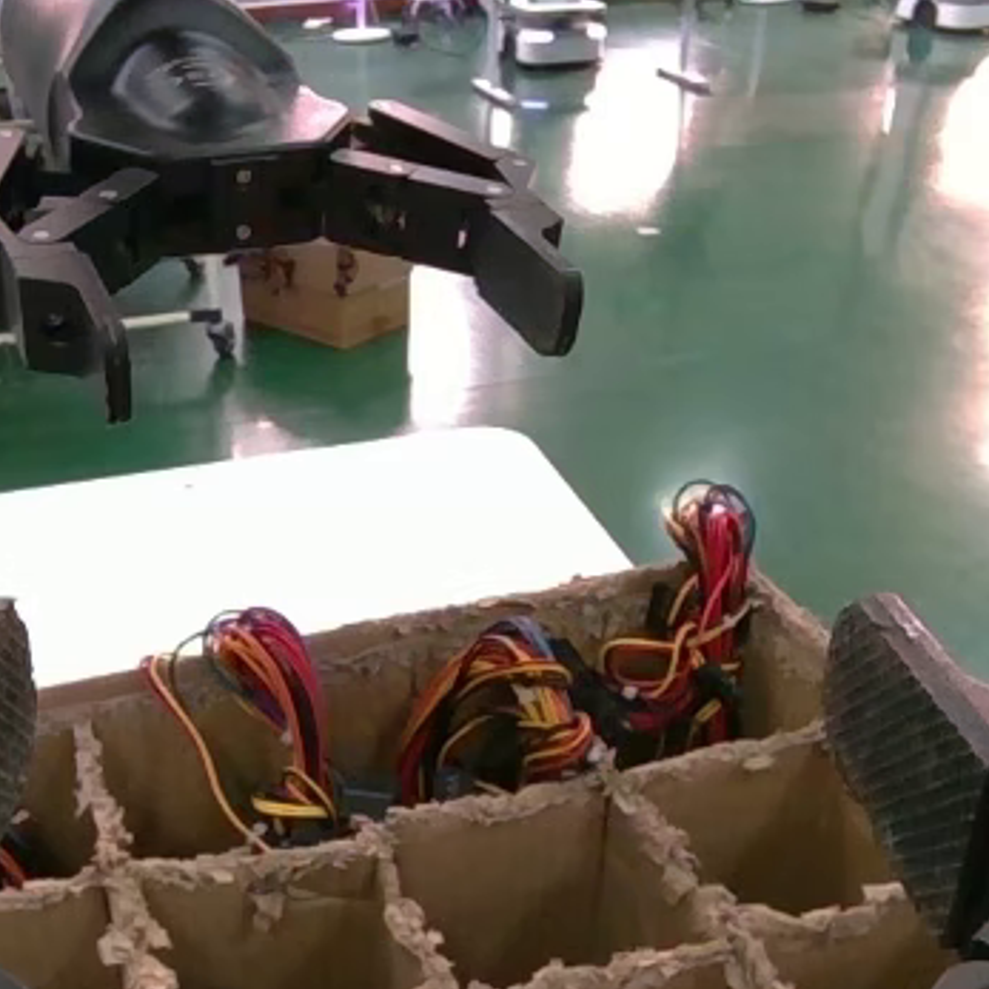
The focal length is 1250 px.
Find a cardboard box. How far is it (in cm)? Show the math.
Location: (320, 289)
Opposite edges: (243, 294), (408, 294)
Apparent size = 408 - 243 = 165 px
Physical size ≈ 47.8 cm
Depth = focal length * physical size / apparent size = 1250 * 47.8 / 165 = 362.1 cm
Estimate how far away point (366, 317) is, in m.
3.332
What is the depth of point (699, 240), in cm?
385.3
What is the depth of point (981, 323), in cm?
323.0
